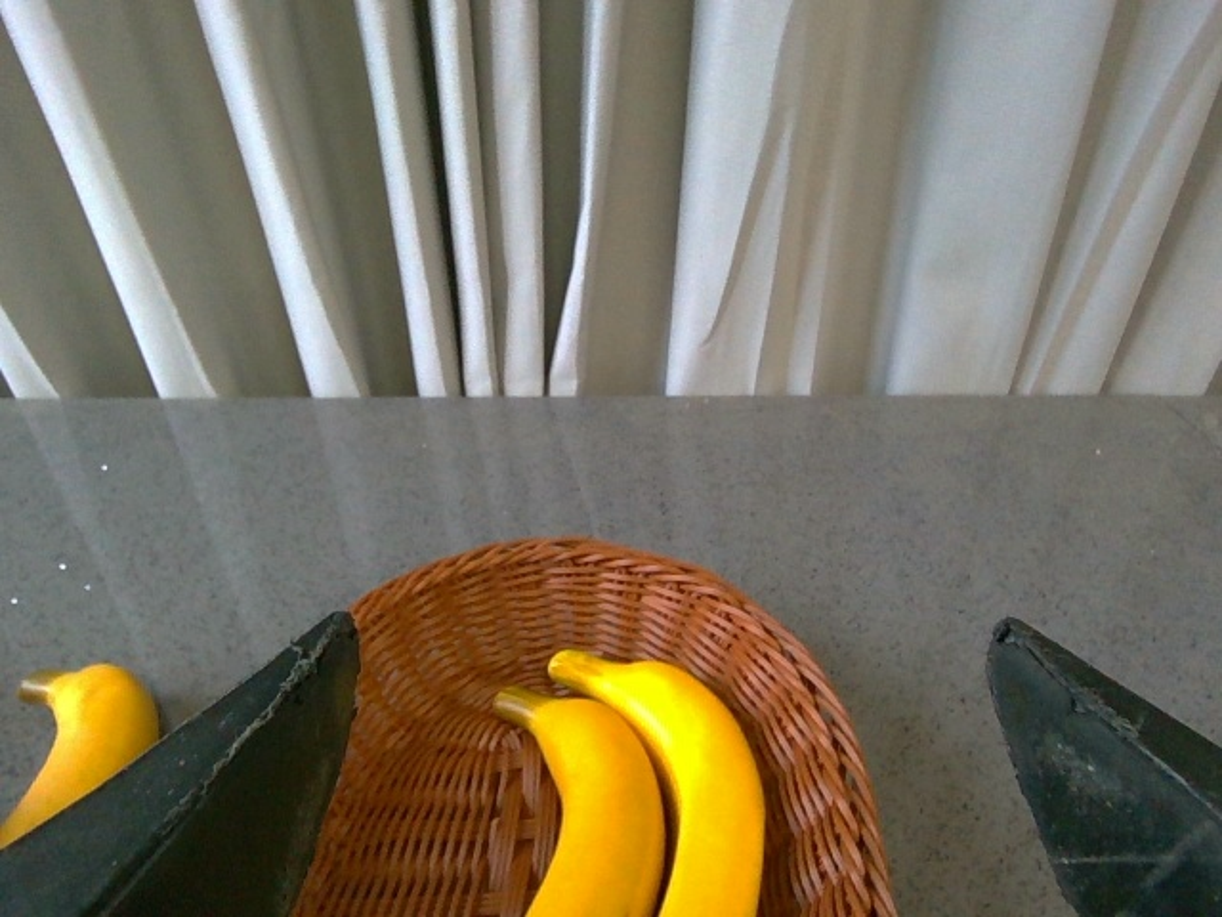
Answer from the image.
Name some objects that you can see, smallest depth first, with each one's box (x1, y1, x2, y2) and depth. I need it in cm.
- yellow banana: [495, 688, 664, 917]; 24.6 cm
- yellow banana: [548, 650, 766, 917]; 28.1 cm
- brown wicker basket: [296, 539, 895, 917]; 32.0 cm
- yellow banana: [0, 663, 158, 848]; 33.5 cm
- white curtain: [0, 0, 1222, 397]; 59.3 cm

